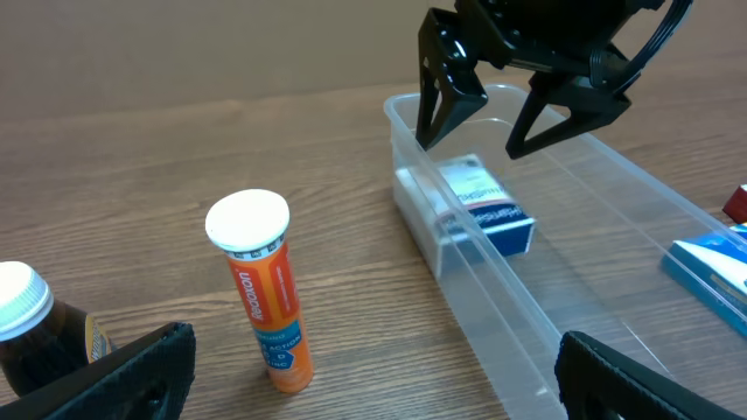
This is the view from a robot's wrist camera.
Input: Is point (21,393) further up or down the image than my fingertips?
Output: down
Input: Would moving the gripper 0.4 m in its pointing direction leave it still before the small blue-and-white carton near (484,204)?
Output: no
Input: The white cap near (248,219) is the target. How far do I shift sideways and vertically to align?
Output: left 0.051 m / up 0.001 m
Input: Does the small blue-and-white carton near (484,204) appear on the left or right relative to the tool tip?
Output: right
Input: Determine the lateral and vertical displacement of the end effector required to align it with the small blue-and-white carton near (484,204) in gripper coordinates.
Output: right 0.085 m / down 0.053 m
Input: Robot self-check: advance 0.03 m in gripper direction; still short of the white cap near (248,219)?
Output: yes
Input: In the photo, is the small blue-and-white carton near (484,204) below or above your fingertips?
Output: above
